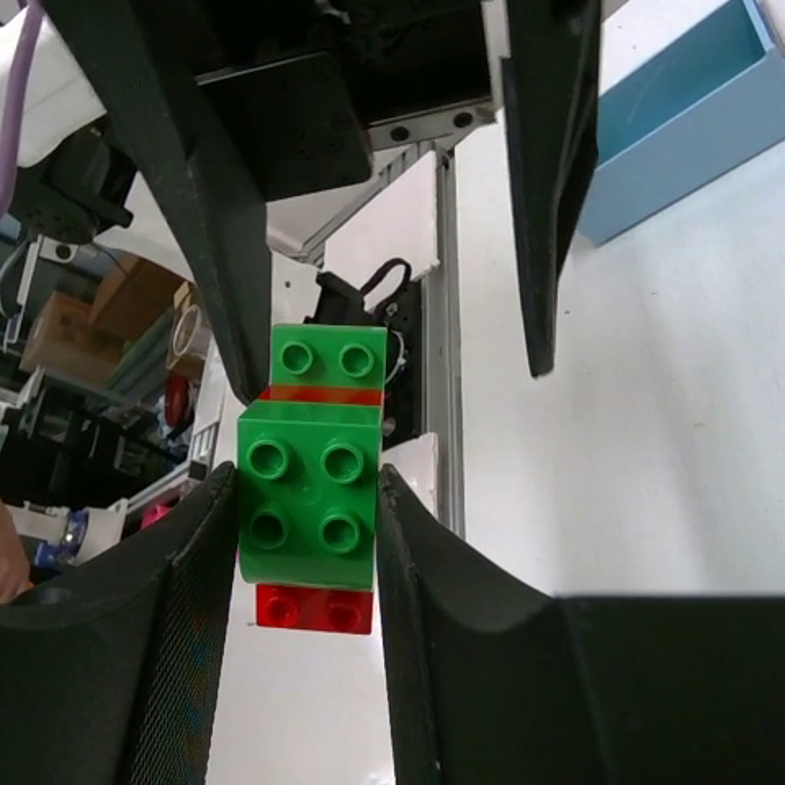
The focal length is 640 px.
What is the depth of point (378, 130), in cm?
20.1
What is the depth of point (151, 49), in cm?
14.9
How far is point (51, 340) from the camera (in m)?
4.370
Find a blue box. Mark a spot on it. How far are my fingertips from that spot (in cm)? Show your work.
Where the fingertips would meet: pixel (310, 473), depth: about 14.9 cm
Blue box: pixel (720, 97), depth: about 40.6 cm
Forward = object depth - fingertip depth = 40.6 - 14.9 = 25.7 cm
Right of the fingertips: about 25.2 cm
Down from the fingertips: about -21.2 cm
Straight-line distance = sqrt(forward^2 + right^2 + down^2) = sqrt(25.7^2 + 25.2^2 + (-21.2)^2) = 41.8 cm
